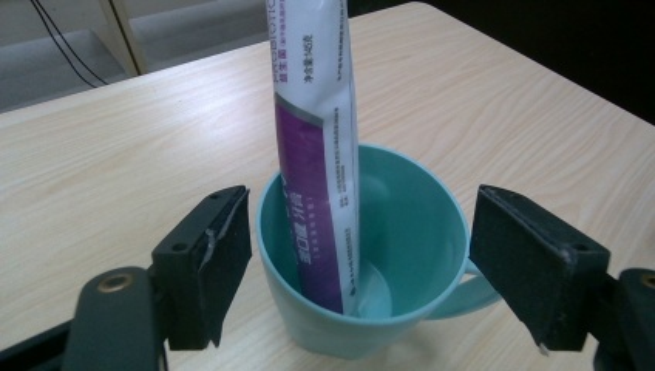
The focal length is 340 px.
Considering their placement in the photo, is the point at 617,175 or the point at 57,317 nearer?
the point at 57,317

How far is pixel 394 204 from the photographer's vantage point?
0.182 meters

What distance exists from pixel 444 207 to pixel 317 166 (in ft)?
0.204

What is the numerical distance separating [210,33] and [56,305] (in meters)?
1.671

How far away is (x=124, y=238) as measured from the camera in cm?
22.9

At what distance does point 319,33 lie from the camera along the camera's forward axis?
0.376 feet

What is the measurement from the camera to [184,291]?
66 mm

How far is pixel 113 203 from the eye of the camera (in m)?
0.246

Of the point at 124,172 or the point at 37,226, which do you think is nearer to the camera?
the point at 37,226

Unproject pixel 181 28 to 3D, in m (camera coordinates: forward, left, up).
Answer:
(1.531, 0.672, 0.722)

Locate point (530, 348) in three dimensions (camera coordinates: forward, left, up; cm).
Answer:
(21.0, -12.8, -10.3)

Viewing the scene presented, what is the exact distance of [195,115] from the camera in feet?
1.025

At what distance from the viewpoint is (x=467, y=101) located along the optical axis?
366 mm

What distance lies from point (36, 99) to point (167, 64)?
0.506 metres

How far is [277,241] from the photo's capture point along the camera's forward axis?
162 millimetres

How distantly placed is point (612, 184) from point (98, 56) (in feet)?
5.639

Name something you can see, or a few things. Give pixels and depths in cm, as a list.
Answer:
- teal mug (371, 308): 20.8 cm
- purple-and-white tube (315, 155): 13.4 cm

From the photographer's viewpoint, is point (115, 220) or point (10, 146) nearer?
point (115, 220)
